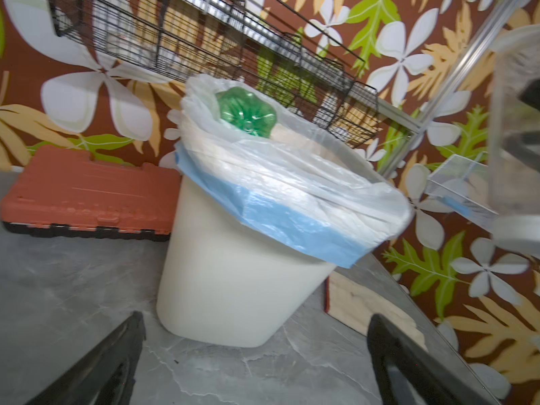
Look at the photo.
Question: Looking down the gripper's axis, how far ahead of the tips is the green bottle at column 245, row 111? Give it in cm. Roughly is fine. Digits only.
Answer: 14

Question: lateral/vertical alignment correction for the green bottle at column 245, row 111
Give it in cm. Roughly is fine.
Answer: 0 to the left, 6 up

